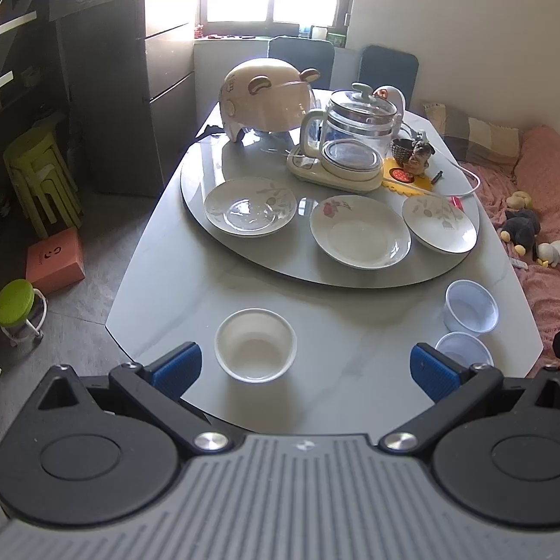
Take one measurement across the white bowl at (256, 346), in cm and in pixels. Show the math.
Actual span ~ 12.3 cm
Edge pixels: (214, 346), (297, 346)
Span in the image = 297 - 214 = 83 px
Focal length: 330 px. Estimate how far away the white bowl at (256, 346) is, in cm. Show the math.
Distance from the camera = focal length * actual span / span in the image = 330 * 12.3 / 83 = 48.9 cm
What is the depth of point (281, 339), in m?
0.503
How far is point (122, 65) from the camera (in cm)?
113.9
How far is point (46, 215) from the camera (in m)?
1.284
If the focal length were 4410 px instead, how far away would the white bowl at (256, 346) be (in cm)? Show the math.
Distance from the camera = focal length * actual span / span in the image = 4410 * 12.3 / 83 = 653.5 cm
